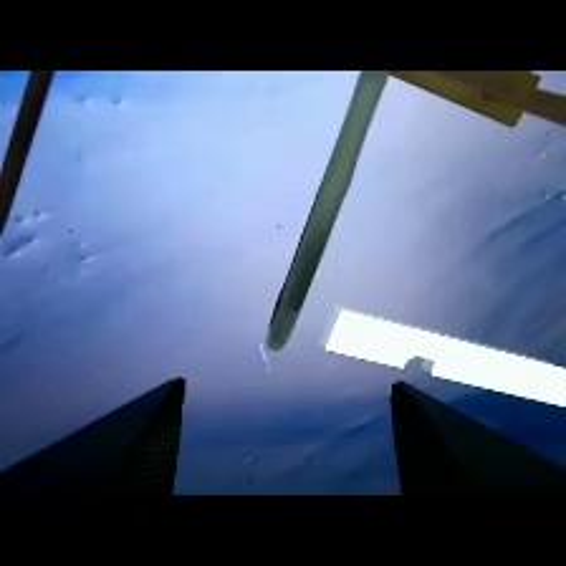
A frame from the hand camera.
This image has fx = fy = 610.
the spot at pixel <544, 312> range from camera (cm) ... 28.5
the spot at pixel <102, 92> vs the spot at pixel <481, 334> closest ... spot at pixel <102, 92>
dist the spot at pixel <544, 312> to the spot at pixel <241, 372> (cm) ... 14.5
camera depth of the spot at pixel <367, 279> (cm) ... 26.6
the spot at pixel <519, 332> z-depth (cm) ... 28.8
